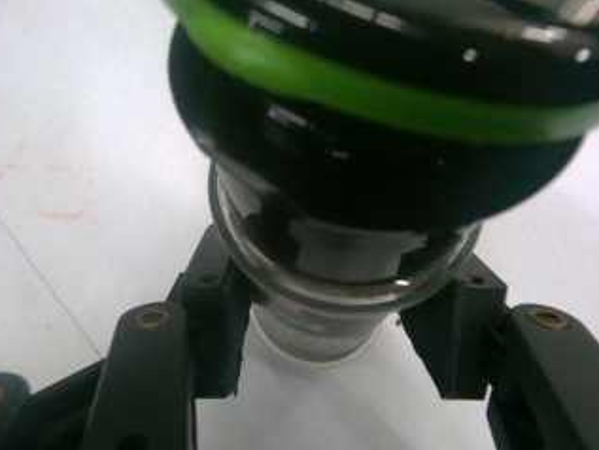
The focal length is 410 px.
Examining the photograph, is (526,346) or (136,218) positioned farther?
(136,218)

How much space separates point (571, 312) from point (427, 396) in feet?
0.194

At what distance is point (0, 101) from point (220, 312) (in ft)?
0.609

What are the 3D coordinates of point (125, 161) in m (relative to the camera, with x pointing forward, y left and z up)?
(0.171, 0.073, 0.027)

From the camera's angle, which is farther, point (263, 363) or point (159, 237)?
point (159, 237)

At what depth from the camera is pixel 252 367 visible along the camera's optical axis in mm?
134

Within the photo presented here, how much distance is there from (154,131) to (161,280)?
0.069 meters

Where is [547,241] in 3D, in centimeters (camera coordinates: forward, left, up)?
(15.5, -9.2, -0.6)

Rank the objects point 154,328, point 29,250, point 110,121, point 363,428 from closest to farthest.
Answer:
point 154,328, point 363,428, point 29,250, point 110,121

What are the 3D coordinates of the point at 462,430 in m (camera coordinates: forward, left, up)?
(0.126, -0.049, -0.062)

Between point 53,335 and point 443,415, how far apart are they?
0.432ft

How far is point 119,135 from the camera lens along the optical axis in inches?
6.96

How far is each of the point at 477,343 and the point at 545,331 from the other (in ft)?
0.040

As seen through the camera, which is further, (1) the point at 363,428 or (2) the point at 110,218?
(2) the point at 110,218

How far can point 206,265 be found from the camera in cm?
7.7

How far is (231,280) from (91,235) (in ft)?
0.350

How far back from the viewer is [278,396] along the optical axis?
0.428 feet

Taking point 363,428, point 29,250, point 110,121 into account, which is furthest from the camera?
point 110,121

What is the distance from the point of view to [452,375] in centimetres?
7.6

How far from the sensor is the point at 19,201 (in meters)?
0.163

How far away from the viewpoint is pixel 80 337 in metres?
0.139

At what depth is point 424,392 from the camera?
0.131 metres

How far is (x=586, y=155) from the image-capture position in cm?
17.1
